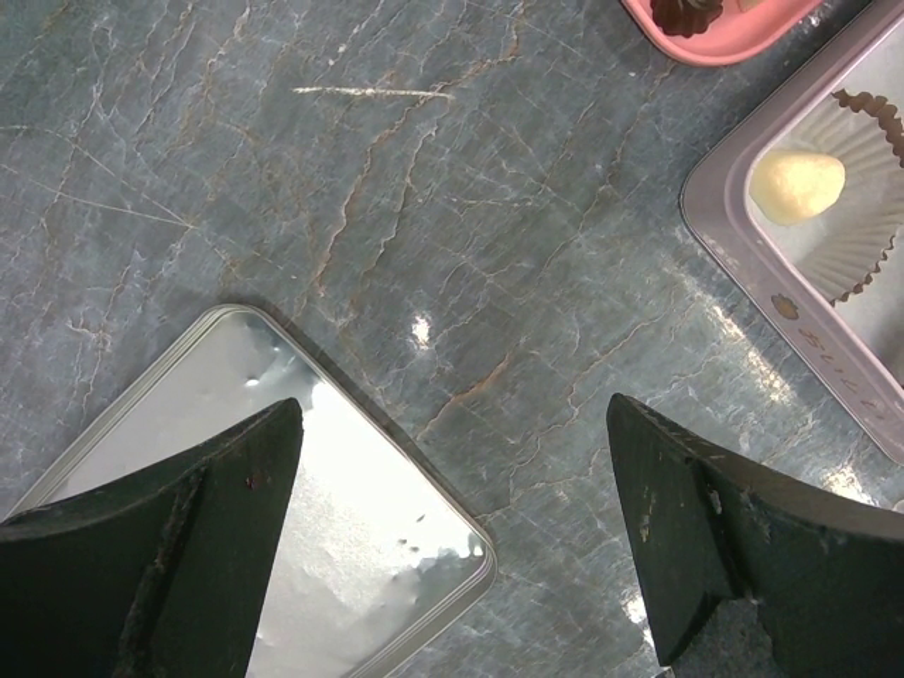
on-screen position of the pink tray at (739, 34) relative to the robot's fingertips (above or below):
Above.
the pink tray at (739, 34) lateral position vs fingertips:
Right 11.5 cm.
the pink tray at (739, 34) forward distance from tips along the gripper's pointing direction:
15.5 cm.
